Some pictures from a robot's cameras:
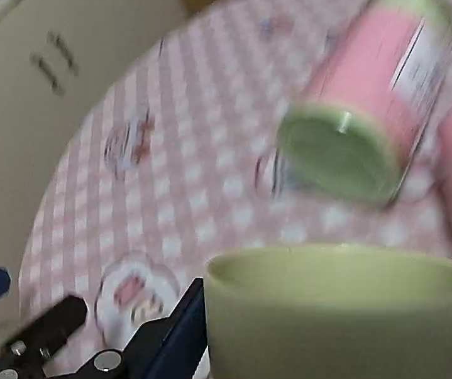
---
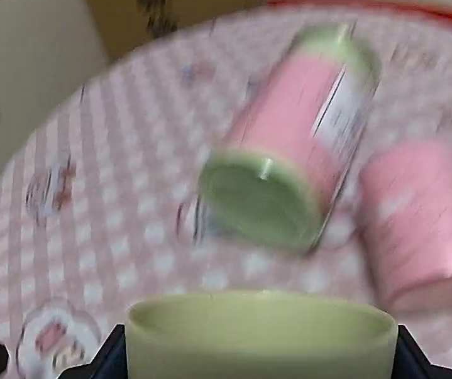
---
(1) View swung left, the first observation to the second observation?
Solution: no
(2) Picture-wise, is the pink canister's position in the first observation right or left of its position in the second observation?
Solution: right
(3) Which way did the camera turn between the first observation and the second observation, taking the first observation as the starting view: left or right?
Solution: right
